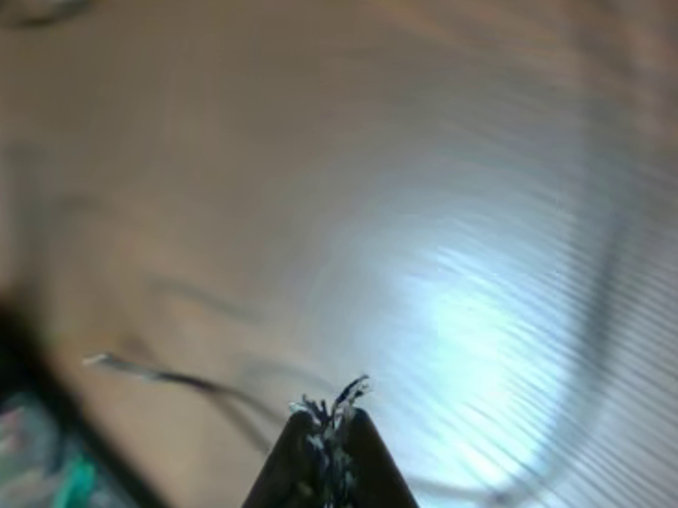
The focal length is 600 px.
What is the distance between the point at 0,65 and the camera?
0.466m

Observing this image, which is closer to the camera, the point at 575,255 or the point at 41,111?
the point at 575,255

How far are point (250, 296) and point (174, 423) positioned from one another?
5.57 inches

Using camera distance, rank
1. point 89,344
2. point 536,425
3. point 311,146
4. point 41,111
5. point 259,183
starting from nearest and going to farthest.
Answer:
1. point 536,425
2. point 311,146
3. point 259,183
4. point 41,111
5. point 89,344

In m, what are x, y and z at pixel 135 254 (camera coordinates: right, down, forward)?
(-0.142, 0.000, 0.413)

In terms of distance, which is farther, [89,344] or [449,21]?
[89,344]

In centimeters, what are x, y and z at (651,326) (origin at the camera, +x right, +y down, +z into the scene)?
(11.7, 2.7, 22.9)

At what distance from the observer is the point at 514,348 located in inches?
10.37

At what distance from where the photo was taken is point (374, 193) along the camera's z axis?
0.288 meters

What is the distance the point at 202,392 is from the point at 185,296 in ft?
0.222

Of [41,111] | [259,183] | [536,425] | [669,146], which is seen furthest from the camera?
[41,111]

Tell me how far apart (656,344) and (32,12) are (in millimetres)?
448

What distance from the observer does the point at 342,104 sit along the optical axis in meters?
0.287

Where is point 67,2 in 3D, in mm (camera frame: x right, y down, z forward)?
(-185, -171, 397)

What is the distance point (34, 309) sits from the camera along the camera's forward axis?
521 mm

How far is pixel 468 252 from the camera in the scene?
26.6cm

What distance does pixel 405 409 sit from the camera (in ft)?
1.001

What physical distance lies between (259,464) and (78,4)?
1.070 ft

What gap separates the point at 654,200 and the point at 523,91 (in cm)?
6.3

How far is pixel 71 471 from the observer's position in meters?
0.490

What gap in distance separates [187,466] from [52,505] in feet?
0.558

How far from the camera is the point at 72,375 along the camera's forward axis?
1.657 ft

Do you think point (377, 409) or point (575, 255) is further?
point (377, 409)
